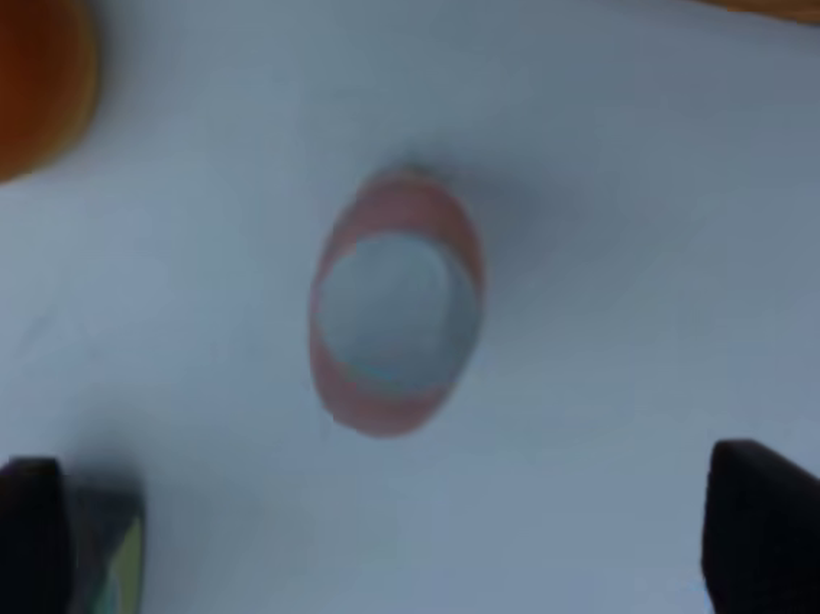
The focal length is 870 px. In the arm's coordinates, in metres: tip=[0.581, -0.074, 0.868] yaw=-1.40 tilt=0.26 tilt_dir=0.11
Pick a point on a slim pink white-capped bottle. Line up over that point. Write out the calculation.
Slim pink white-capped bottle: pixel (400, 280)
Spot straight below the gripper: (373, 391)
Error right in the picture: about 0.006 m
Error up in the picture: about 0.022 m
Picture right, in the arm's axes = (cos(yaw), sin(yaw)) = (cos(-1.40), sin(-1.40)) = (0.170, -0.985)
Picture up, in the arm's axes = (-sin(yaw), cos(yaw)) = (0.985, 0.170)
Move = error right * picture right + error up * picture up = 0.006 * (0.170, -0.985) + 0.022 * (0.985, 0.170) = (0.023, -0.002) m
Target = tip + move = (0.581, -0.074) + (0.023, -0.002) = (0.604, -0.076) m
Length of the move = sqrt(0.023^2 + (-0.002)^2) = 0.023 m
Lined up already (within 0.02 m)? 0.023 >= 0.02, so no
